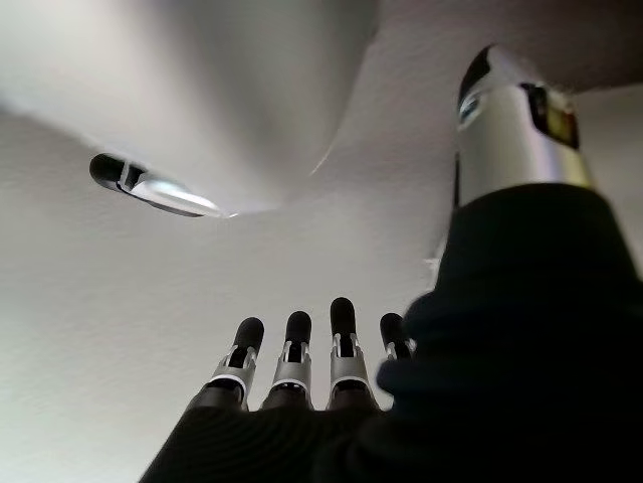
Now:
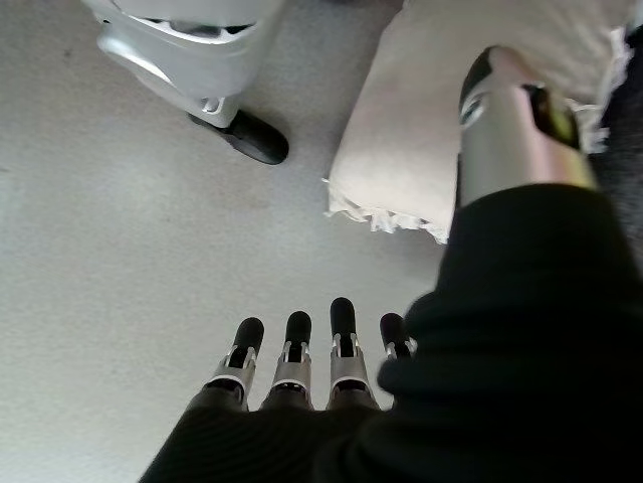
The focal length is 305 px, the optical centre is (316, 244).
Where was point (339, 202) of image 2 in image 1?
hidden
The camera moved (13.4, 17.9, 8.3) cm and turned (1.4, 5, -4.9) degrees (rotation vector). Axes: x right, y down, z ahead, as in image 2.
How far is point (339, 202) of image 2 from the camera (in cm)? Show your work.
Match in image 1: hidden, so can't triangulate
Estimated depth ≈ 48.1 cm
